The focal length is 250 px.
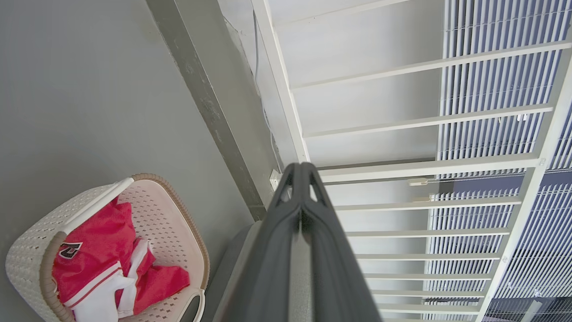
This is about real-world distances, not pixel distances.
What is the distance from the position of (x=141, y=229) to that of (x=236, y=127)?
431 millimetres

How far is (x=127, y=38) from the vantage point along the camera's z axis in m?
0.541

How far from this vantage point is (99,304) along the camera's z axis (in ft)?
1.254

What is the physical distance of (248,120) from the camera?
92.1 cm

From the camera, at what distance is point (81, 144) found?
1.427 ft

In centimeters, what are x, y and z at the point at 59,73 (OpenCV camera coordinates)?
(-39.0, -15.1, 40.8)

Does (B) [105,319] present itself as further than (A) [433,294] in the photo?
No

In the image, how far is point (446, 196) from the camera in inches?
40.77

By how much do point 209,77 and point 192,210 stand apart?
15.13 inches

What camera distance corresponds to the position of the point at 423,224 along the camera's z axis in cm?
119.4

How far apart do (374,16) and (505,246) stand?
114.6cm

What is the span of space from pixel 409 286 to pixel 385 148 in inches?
35.56

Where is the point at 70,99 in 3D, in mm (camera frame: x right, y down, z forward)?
(-381, -108, 423)

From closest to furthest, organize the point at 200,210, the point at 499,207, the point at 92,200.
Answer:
1. the point at 92,200
2. the point at 200,210
3. the point at 499,207

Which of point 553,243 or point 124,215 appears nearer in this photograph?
point 124,215

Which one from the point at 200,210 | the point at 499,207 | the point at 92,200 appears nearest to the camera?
the point at 92,200

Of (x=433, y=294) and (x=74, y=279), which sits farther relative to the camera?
(x=433, y=294)

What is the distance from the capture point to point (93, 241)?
0.357 m

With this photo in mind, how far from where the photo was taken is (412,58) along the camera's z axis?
2.999 ft

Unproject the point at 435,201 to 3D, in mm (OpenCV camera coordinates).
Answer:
(659, 178, 1062)

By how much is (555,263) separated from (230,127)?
1.761 meters

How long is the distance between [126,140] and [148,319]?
357 mm

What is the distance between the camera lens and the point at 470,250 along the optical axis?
1187 millimetres
